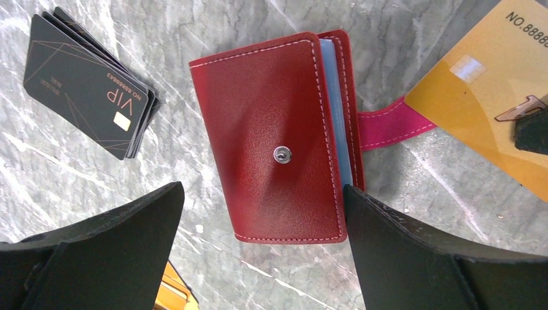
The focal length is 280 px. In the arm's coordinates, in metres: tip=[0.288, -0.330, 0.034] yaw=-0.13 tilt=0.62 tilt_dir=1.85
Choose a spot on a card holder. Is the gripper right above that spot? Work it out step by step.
Card holder: pixel (271, 148)
Going straight down, the gripper lands at: (261, 189)
Offset right in the picture ≈ 0.007 m
Offset up in the picture ≈ 0.024 m
Picture right, in the arm's axes = (cos(yaw), sin(yaw)) = (cos(-0.13), sin(-0.13)) = (0.992, -0.130)
Picture up, in the arm's axes = (-sin(yaw), cos(yaw)) = (0.130, 0.992)
Move = offset right × picture right + offset up × picture up = 0.007 × (0.992, -0.130) + 0.024 × (0.130, 0.992) = (0.010, 0.023) m
Target = tip + move = (0.288, -0.330) + (0.010, 0.023) = (0.298, -0.307) m
Length of the move = √(0.010² + 0.023²) = 0.025 m
Lined up (within 0.02 m)? 0.025 ≥ 0.02, so no
